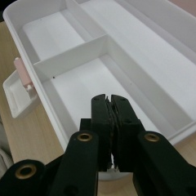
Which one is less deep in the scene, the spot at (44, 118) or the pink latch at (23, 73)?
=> the pink latch at (23, 73)
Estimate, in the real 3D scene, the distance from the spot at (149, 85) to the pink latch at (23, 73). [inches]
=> roughly 4.1 inches
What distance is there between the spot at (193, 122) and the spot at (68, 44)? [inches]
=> roughly 5.7 inches
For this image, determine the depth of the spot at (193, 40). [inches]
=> roughly 6.8 inches
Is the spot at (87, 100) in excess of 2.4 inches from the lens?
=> yep
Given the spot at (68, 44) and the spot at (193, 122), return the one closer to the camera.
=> the spot at (193, 122)
